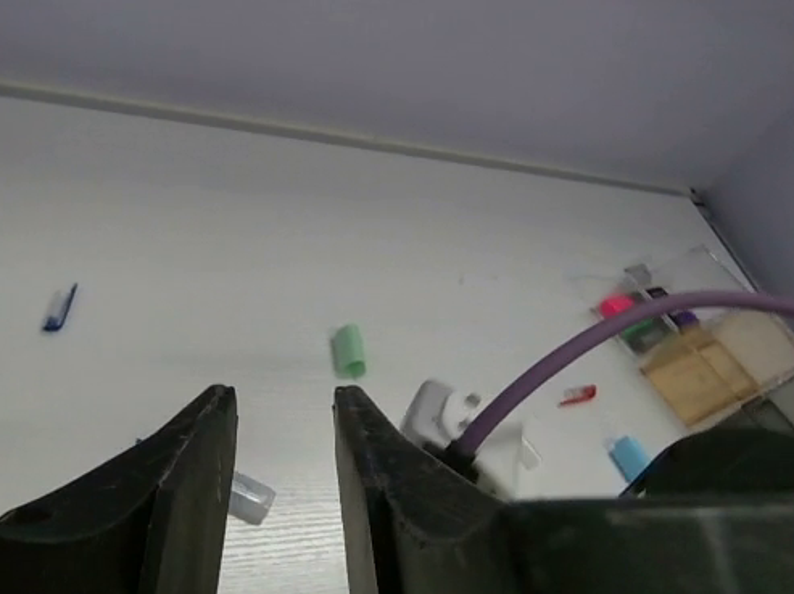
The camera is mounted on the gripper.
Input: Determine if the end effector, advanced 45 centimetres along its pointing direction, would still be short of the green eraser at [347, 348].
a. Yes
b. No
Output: b
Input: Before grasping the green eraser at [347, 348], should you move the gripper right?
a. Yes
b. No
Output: a
